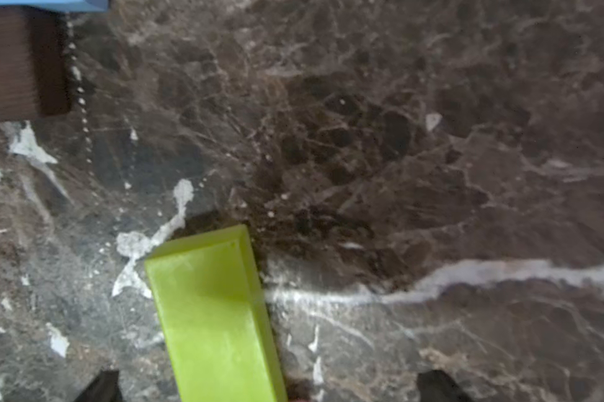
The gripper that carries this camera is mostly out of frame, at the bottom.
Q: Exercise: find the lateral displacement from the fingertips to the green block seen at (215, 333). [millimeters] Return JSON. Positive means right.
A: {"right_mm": -17}
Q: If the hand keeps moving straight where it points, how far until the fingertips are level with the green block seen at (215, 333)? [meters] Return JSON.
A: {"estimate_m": 0.027}
